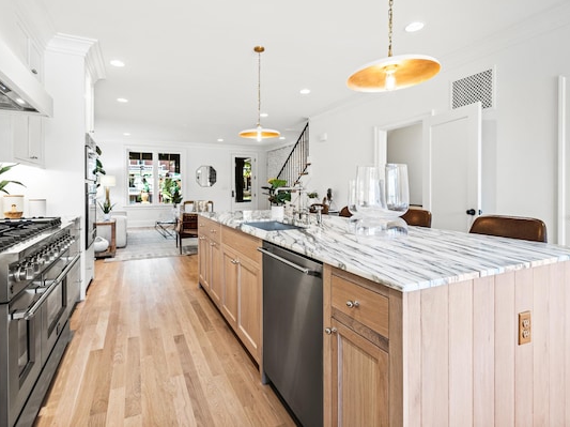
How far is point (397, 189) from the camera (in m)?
1.559
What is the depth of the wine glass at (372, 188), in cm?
158.2
